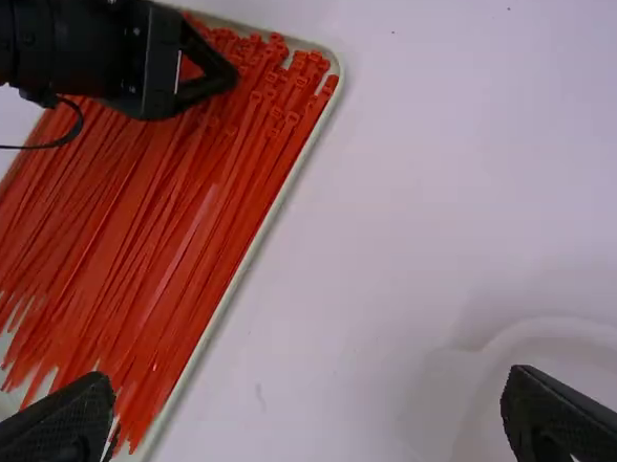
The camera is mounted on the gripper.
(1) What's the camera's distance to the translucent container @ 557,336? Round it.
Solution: 21 cm.
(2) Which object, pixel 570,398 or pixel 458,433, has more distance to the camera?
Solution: Pixel 458,433.
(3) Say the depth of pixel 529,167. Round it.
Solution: 27 cm.
